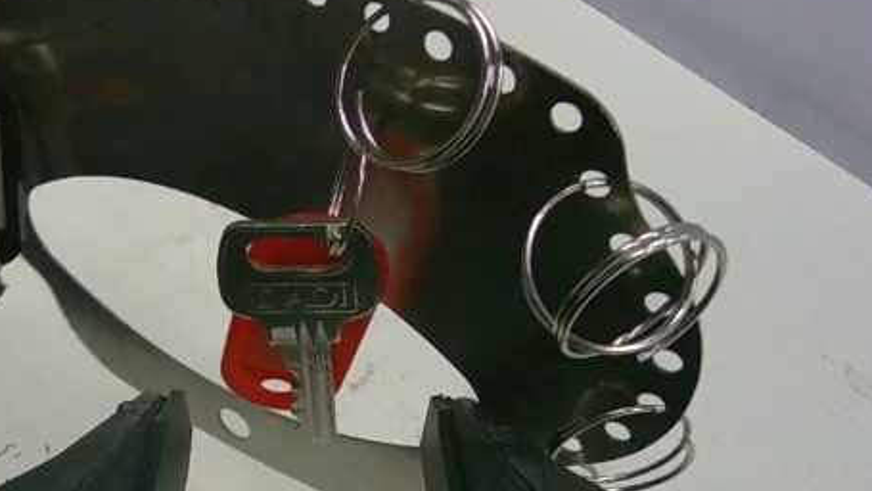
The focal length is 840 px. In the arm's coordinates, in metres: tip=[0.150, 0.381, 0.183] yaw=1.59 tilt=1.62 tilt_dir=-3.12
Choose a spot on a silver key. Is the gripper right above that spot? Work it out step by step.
Silver key: pixel (301, 300)
Going straight down, the gripper lands at: (305, 409)
Gap right in the picture ≈ -0.004 m
Gap up in the picture ≈ 0.004 m
Picture right, in the arm's axes = (cos(yaw), sin(yaw)) = (cos(1.59), sin(1.59)) = (-0.019, 1.000)
Picture up, in the arm's axes = (-sin(yaw), cos(yaw)) = (-1.000, -0.019)
Move = gap right × picture right + gap up × picture up = -0.004 × (-0.019, 1.000) + 0.004 × (-1.000, -0.019) = (-0.004, -0.004) m
Target = tip + move = (0.150, 0.381) + (-0.004, -0.004) = (0.146, 0.377) m
Length of the move = √((-0.004)² + (-0.004)²) = 0.006 m
Lined up (within 0.02 m)? 0.006 < 0.02, so yes
